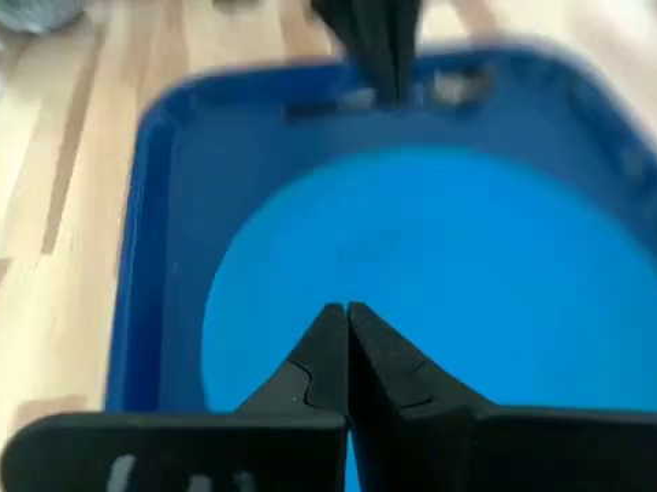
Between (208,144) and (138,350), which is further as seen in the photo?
(208,144)

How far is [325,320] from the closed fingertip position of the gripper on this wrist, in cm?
1.8

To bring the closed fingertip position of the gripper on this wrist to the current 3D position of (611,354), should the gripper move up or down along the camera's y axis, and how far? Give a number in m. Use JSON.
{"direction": "down", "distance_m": 0.034}

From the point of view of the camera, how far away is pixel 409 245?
275 millimetres

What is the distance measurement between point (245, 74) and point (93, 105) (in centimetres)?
13.7

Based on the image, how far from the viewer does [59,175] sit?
324mm

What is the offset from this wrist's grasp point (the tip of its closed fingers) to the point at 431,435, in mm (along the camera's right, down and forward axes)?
(9, 2, -59)

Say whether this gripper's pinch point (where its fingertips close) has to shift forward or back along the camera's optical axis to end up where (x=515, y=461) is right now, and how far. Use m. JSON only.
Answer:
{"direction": "back", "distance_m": 0.073}

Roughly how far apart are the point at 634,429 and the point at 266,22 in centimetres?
48.0

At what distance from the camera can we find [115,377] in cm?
21.0

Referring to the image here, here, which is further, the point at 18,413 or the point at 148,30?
the point at 148,30

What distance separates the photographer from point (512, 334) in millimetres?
241

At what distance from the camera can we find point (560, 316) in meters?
0.244

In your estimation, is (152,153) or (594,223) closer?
(594,223)

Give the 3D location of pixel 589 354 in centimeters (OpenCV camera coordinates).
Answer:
(13.0, 5.5, 23.0)

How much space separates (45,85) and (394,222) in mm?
345

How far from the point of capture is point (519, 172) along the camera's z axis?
291mm

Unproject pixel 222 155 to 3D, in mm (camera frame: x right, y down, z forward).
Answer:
(-82, -70, 335)

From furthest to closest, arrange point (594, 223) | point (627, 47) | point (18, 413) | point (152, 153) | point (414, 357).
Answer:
point (627, 47) > point (152, 153) > point (594, 223) > point (18, 413) > point (414, 357)

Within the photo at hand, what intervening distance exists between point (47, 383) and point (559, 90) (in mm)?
419

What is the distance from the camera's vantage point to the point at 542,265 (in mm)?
263

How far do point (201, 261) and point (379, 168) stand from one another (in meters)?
0.132

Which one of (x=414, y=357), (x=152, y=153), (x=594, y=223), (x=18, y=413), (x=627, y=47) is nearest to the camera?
(x=414, y=357)

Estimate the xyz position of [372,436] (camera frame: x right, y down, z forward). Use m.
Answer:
(0.007, 0.032, 0.074)

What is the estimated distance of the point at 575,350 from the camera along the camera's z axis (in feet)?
0.761

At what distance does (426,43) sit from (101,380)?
0.388 m

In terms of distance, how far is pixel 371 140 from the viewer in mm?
343
